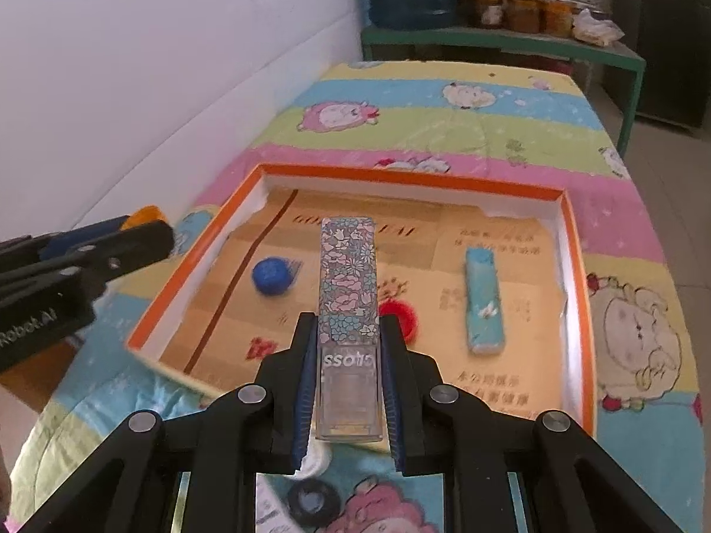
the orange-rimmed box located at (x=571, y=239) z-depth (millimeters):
246
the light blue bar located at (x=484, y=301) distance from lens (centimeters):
23
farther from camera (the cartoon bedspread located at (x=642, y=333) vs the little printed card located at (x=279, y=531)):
cartoon bedspread
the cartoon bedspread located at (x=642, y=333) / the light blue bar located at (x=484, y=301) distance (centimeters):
14
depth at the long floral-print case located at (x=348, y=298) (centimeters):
12
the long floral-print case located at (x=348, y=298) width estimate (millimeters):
19
